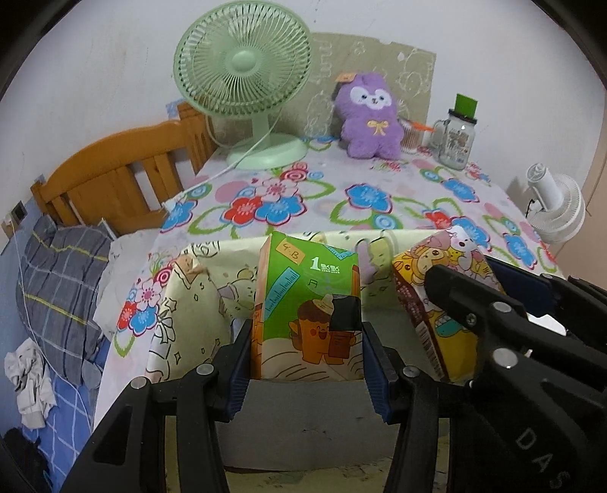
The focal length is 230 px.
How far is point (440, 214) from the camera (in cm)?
31.8
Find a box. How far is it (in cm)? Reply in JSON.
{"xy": [306, 336], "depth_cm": 9.5}
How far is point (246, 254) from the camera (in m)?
0.145
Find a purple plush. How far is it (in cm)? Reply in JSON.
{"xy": [371, 131], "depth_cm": 39.8}
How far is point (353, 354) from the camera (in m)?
0.100
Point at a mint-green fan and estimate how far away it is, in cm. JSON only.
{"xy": [258, 69], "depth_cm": 23.9}
